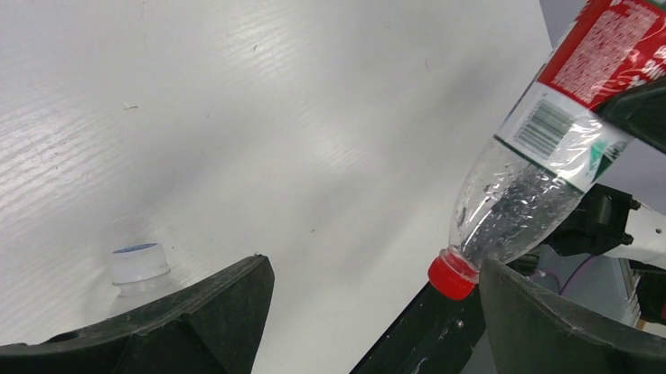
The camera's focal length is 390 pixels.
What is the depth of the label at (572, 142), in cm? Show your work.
Physical size ≈ 5.9 cm
Opposite edges: (515, 106), (608, 166)
Size in the image = √((608 − 515)² + (166 − 106)²) = 111 px
Depth = focal length × physical size / size in the image = 390 × 5.9 / 111 = 20.7 cm
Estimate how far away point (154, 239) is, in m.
0.28
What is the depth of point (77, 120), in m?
0.25
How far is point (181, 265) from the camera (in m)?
0.29
